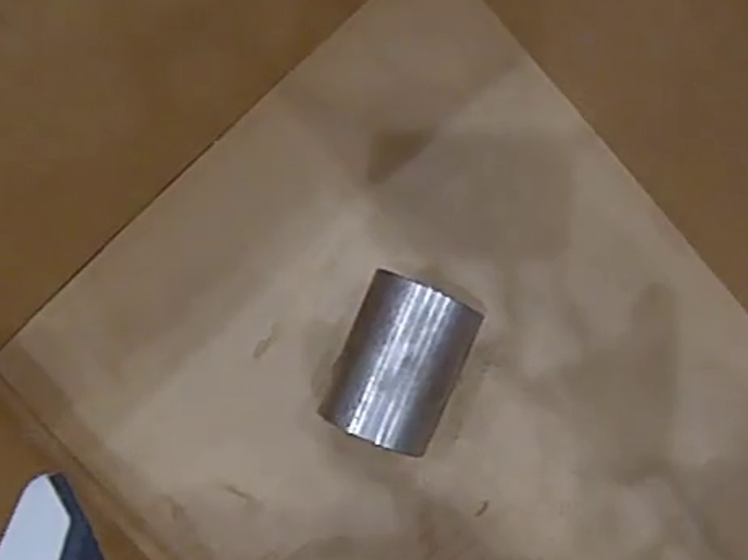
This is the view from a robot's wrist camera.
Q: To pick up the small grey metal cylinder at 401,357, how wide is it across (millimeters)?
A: About 37 millimeters across.
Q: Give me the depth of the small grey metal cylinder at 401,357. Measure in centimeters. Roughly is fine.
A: The small grey metal cylinder at 401,357 sits about 24 centimeters away.
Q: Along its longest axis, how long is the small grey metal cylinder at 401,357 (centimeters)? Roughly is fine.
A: Somewhere around 5 centimeters.
